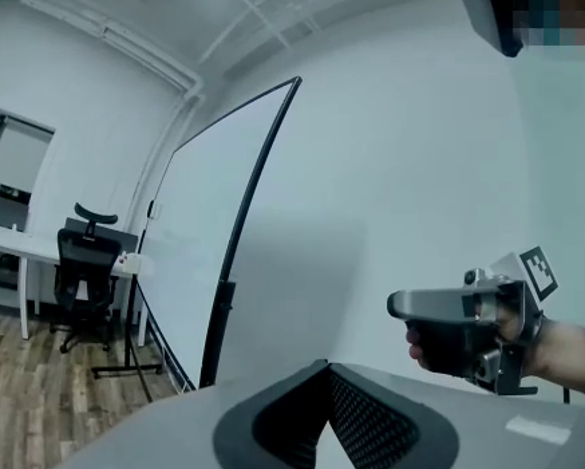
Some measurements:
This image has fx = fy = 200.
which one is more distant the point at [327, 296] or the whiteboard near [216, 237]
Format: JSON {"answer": "point at [327, 296]"}
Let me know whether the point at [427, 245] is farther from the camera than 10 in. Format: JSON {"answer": true}
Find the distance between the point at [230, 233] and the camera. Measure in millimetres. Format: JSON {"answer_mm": 483}
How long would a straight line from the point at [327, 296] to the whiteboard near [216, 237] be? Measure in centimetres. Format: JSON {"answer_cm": 45.7}
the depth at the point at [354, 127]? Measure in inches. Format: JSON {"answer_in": 35.9}
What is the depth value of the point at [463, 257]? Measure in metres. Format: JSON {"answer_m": 0.468}
